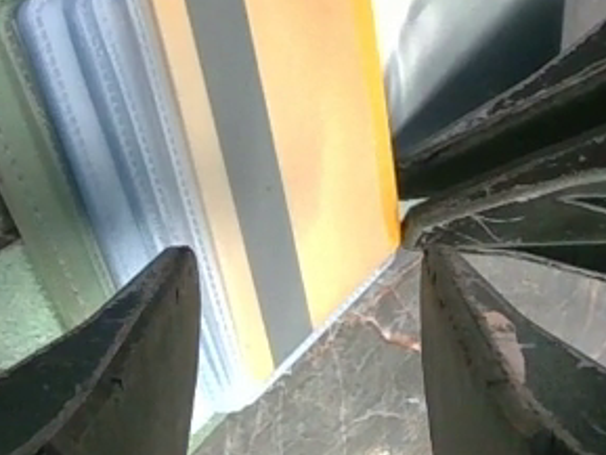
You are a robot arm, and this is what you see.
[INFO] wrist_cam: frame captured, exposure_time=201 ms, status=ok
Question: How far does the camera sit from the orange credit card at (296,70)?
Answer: Approximately 16.6cm

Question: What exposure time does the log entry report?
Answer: 201 ms

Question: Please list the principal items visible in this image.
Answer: Card, stitched sleeves, black gripper fingers, black object, dark veined surface

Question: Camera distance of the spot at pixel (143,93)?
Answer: Approximately 14.2cm

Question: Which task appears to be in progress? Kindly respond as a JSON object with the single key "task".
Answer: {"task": "inserting a card into a stitched holder or removing it"}

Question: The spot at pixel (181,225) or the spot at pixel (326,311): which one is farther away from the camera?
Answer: The spot at pixel (326,311)

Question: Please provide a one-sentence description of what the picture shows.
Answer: A close view between two black gripper fingers shows a yellow-orange card with a dark stripe resting against pale blue stitched sleeves, above a dark, veined surface and beside a glossy black object.

